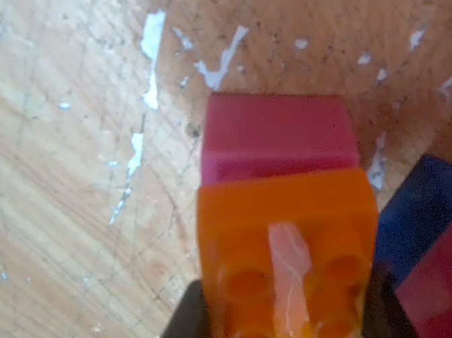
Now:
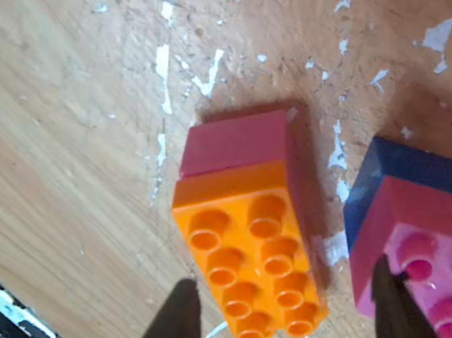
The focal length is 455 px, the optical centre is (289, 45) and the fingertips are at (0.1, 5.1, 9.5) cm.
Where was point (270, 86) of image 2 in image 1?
[305, 82]
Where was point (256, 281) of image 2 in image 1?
out of view
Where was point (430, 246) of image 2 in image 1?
out of view
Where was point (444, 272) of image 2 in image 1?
out of view
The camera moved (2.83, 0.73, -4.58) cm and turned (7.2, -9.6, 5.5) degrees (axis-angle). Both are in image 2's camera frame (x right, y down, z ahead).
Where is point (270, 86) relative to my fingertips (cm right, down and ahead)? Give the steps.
Match in image 1: (305, 82)
Lens distortion: small
Without the rotation = (305, 82) rotated by (-7.2, 9.6, -5.5) degrees = (390, 136)
Disparity in x = 390 - 270 = 120 px
Pixels from centre = 390 - 289 = 101 px
Depth = (focal length × move right - pixels from centre × move ahead) / disparity = (455 × 2.83 - 101 × (-4.58)) / 120 = (1287.65 - (-462.58)) / 120 = 1750.23 / 120 = 14.6 cm
Right of the camera = (x - centre x) × depth / focal length = (270 - 289) × 14.6 / 455 = -0.6 cm
Down from the camera = (y - centre y) × depth / focal length = (86 - 45) × 14.6 / 455 = 1.3 cm
Offset = (right, down, depth) - fingertips = (-0.6, 1.3, 14.6) - (0.1, 5.1, 9.5) = (-0.7, -3.8, 5.1) cm
Between the fingers? no
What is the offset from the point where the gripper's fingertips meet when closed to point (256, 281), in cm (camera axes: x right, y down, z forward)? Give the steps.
Match in image 1: out of view, so can't triangulate
Estimated depth ≈ 12.7 cm
Right of the camera ≈ -0.9 cm
Down from the camera ≈ 6.2 cm
Offset = (right, down, depth) - fingertips = (-0.9, 6.2, 12.7) - (0.1, 5.1, 9.5) = (-1.0, 1.1, 3.2) cm
Between the fingers? no
